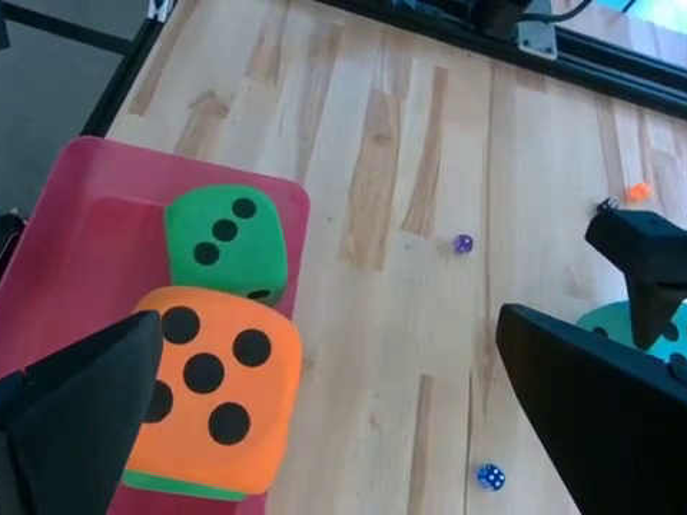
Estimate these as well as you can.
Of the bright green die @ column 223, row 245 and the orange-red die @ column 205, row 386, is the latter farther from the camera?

no

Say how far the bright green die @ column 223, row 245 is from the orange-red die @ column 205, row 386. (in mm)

~130 millimetres

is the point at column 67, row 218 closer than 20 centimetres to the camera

no

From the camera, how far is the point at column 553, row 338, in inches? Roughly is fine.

~4 inches

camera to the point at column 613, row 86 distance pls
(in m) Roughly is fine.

~0.61 metres

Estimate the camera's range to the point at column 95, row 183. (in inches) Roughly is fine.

~14 inches

